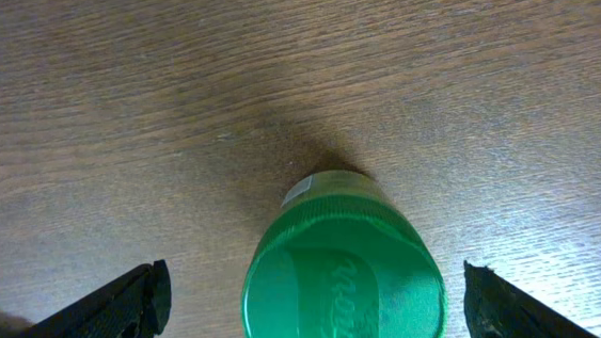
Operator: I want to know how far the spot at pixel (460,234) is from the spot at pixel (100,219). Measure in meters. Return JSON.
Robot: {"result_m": 0.205}
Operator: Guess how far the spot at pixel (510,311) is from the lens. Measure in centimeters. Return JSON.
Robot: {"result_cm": 7.3}
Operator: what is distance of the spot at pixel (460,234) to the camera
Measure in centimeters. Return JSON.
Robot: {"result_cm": 18.9}
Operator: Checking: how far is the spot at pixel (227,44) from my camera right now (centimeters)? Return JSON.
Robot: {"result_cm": 18.2}
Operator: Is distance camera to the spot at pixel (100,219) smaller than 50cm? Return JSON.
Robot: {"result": true}
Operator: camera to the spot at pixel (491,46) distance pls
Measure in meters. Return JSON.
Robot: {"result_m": 0.172}
